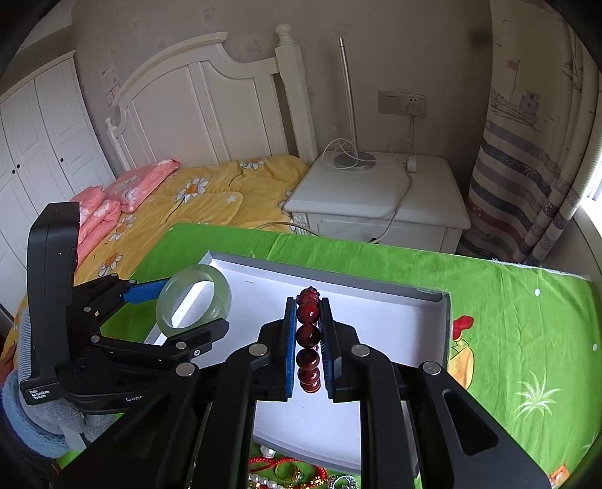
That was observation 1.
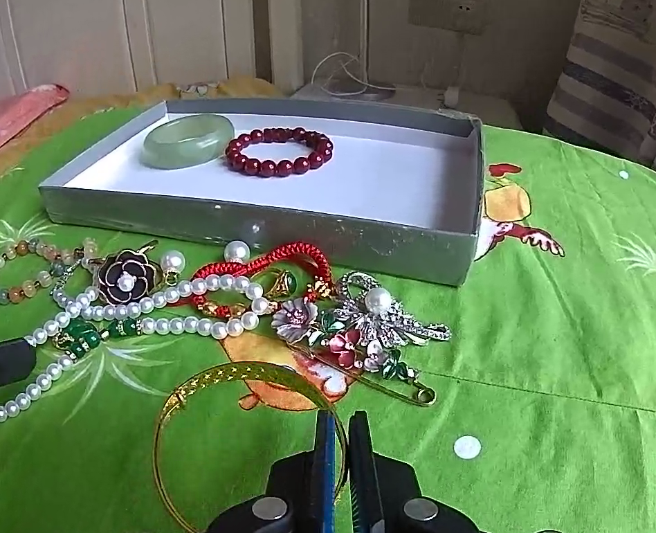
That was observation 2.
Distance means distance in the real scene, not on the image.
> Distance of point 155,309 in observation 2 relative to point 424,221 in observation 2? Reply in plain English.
That's roughly 16.0 cm.
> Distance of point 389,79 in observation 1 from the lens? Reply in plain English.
Approximately 61.7 cm.
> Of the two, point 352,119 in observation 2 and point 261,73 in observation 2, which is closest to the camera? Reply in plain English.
That's point 352,119 in observation 2.
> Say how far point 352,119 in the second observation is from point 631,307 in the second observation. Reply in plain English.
Roughly 25.5 cm.
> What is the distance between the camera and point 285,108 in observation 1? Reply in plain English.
That's 80.6 cm.
